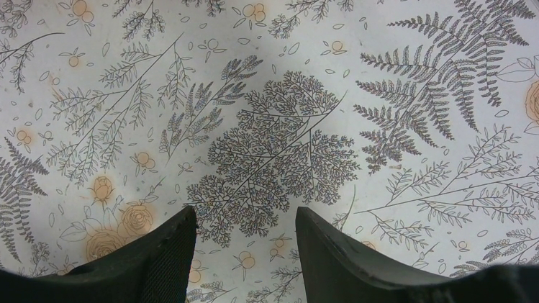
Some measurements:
Which way is the bare floral desk cover at (358,108) from the fingertips, left or right, and how far?
Answer:
right by 84 millimeters
